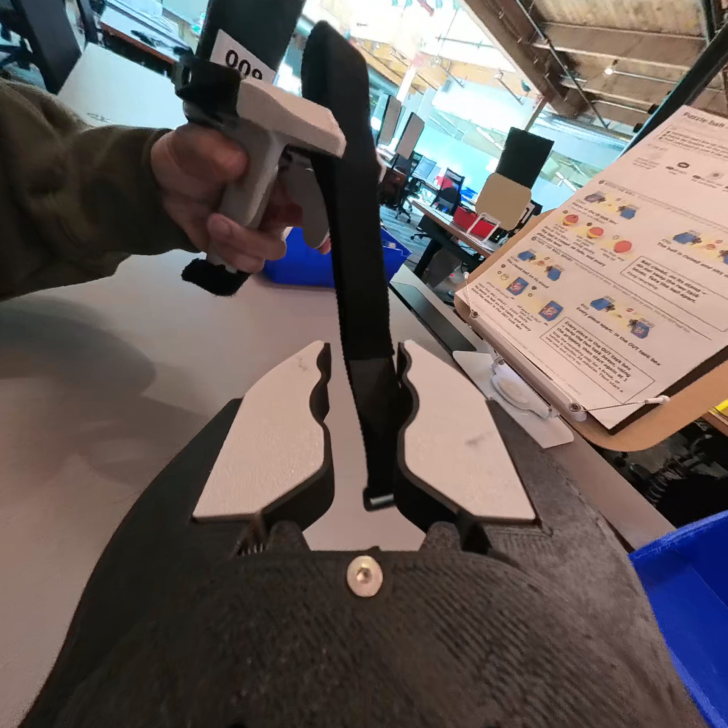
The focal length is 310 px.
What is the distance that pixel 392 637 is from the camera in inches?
1.71

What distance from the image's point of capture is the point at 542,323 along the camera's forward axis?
1.446 ft

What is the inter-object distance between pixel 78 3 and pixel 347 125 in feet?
10.906

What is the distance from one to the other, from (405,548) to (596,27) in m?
7.366

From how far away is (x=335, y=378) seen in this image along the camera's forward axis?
15.30 inches

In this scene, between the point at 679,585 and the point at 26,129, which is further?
the point at 679,585

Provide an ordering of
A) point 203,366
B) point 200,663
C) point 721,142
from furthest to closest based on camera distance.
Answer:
point 721,142 → point 203,366 → point 200,663

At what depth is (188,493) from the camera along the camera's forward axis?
0.067 m

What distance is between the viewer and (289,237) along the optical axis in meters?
0.444

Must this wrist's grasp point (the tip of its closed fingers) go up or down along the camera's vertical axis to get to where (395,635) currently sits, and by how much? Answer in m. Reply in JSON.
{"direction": "down", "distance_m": 0.047}

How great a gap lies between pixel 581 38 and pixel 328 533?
742.0 cm

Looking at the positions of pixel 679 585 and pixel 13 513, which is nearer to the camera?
pixel 13 513

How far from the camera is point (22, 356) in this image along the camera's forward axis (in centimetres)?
24.3

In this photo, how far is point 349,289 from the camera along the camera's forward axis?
131 millimetres

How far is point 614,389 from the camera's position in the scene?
14.92 inches

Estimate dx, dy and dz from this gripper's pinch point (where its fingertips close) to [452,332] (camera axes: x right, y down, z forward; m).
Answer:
(0.196, -0.062, 0.536)

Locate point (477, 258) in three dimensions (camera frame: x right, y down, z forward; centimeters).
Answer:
(73.8, -68.8, 198.4)

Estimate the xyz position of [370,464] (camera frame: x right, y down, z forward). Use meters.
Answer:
(0.003, 0.044, 0.132)

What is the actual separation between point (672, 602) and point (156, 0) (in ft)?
22.306

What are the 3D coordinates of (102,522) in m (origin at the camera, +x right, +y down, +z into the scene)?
(-0.163, 0.099, 0.190)

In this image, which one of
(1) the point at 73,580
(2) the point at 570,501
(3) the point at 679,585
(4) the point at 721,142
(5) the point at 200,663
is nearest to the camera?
(5) the point at 200,663

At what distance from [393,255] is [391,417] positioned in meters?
0.522

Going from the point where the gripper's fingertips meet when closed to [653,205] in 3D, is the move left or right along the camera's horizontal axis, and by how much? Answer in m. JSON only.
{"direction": "right", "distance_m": 0.405}

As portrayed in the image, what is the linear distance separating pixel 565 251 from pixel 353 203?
0.461 metres

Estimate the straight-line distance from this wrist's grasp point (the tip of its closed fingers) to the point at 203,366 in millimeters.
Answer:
237

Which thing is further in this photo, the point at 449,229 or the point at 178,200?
the point at 449,229

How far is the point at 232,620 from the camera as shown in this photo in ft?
0.148
